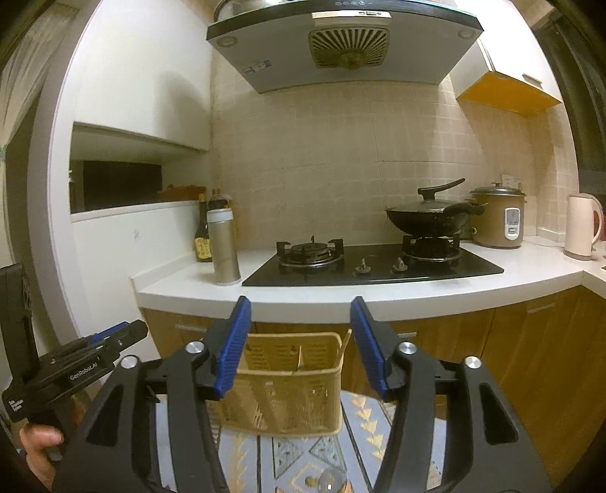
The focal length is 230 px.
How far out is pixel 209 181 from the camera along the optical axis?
1054mm

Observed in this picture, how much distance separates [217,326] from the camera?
0.097 m

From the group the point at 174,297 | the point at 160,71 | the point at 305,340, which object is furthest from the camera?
the point at 160,71

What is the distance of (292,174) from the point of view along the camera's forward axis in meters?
1.004

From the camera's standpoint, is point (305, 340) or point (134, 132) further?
point (134, 132)

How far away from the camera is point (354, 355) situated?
1.605 ft

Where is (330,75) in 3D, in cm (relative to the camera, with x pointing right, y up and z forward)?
(12.8, 77.1, 83.7)

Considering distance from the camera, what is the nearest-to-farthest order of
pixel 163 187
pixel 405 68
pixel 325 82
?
pixel 405 68
pixel 325 82
pixel 163 187

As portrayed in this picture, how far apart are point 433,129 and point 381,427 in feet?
3.646

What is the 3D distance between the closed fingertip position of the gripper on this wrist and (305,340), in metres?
0.180

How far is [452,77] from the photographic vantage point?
2.432 feet

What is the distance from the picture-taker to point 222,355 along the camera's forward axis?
79 mm

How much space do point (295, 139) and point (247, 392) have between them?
0.986 m

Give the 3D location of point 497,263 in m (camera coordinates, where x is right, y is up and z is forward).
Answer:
(0.605, -0.050, 0.529)

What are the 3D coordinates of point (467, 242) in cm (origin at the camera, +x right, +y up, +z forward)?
(73.0, 2.2, 84.1)

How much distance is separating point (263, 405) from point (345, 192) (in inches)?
35.14

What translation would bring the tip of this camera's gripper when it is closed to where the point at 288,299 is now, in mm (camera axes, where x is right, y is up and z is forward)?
(-29, -75, 363)

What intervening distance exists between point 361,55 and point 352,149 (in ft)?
1.386

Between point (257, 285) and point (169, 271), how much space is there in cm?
39.1

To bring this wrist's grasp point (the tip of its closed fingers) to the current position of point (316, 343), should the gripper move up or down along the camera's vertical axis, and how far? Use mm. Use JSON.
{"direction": "down", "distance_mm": 90}

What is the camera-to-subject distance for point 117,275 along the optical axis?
1.681 feet

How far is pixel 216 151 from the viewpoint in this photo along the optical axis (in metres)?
1.041

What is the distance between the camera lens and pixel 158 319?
582 mm

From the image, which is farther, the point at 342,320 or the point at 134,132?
the point at 134,132

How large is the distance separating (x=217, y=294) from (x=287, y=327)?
0.625 ft

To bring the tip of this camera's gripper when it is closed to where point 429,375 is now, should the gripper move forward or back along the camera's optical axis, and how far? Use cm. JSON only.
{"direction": "back", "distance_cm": 6.7}
